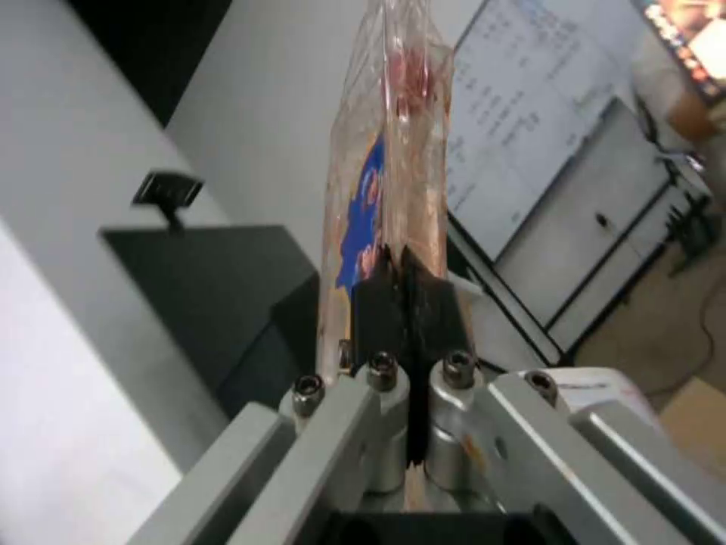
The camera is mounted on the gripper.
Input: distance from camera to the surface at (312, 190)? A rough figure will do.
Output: 2.8 m
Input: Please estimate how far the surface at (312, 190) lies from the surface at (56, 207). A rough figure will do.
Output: 1.8 m
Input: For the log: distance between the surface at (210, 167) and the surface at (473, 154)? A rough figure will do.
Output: 2.0 m
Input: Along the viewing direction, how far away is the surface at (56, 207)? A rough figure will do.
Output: 1.0 m
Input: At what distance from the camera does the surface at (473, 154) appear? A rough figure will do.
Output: 2.6 m
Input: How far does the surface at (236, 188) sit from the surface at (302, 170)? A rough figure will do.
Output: 0.5 m
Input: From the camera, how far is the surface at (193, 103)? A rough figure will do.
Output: 2.8 m
